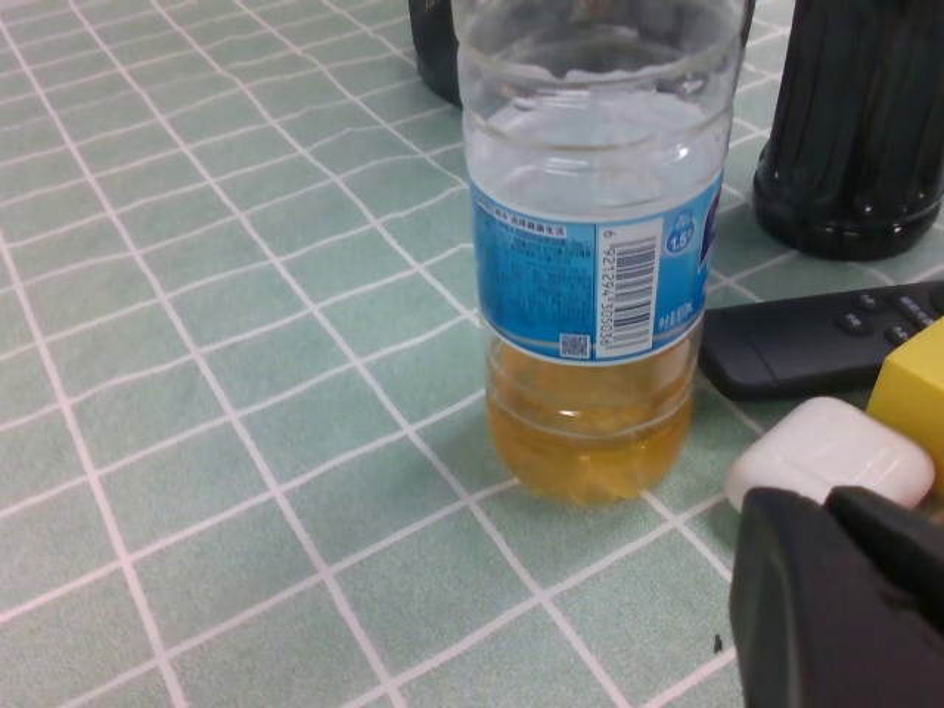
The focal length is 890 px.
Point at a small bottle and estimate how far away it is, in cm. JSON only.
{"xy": [598, 99], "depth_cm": 18.5}
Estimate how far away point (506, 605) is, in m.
0.248
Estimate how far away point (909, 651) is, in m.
0.073
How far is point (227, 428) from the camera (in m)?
0.308
